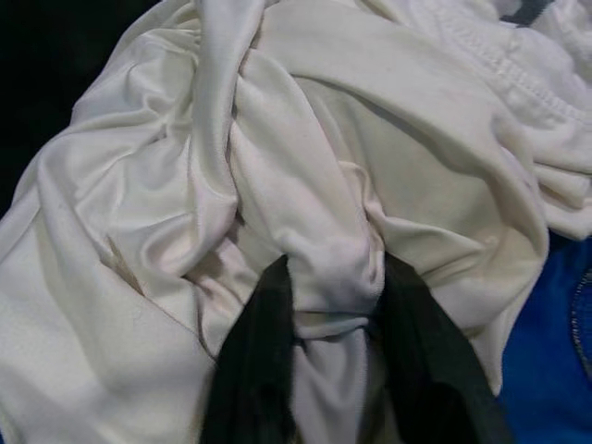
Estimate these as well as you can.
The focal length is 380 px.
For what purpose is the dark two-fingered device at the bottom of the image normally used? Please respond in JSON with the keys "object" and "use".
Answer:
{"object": "gripper", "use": "grasping and holding objects"}
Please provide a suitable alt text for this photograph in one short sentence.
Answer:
A dark two-fingered gripper pinches crumpled off-white fabric in a pile of cloth items.
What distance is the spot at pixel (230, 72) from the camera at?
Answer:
Seen from the camera, the spot at pixel (230, 72) lies at a depth of 104 mm.
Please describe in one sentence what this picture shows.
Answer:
The picture shows two dark gripper fingers at a bunched piece of smooth, off-white fabric, with other white and blue cloth items visible around it.
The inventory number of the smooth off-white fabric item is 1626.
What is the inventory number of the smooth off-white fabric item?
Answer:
The inventory number of the smooth off-white fabric item is 1626.
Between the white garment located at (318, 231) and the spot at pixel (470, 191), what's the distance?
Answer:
The real-world distance between the white garment located at (318, 231) and the spot at pixel (470, 191) is approximately 40 mm.
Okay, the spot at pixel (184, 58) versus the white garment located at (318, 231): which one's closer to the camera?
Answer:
From the camera's viewpoint, the closer of the spot at pixel (184, 58) and the white garment located at (318, 231) is the white garment located at (318, 231).
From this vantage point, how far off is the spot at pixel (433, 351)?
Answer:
The scene depth at the spot at pixel (433, 351) is 72 mm.
